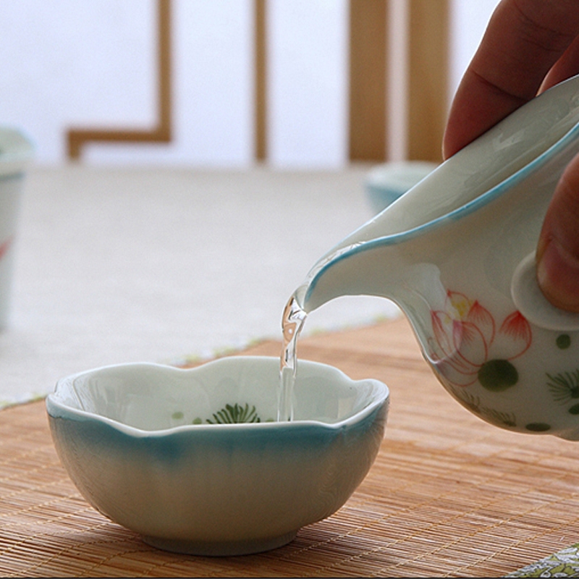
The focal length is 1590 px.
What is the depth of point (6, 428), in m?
0.421
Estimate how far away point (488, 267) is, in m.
0.314
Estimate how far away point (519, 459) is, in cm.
39.9
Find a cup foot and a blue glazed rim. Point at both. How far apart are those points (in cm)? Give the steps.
Cup foot: pixel (219, 545), depth ≈ 31.8 cm
Blue glazed rim: pixel (222, 428), depth ≈ 30.3 cm
Difference in the image plane ≈ 2.5 cm
Depth difference = 31.8 - 30.3 = 1.5 cm
Distance = √(difference in the image plane² + depth difference²) = √(2.5² + 1.5²) = 2.9 cm
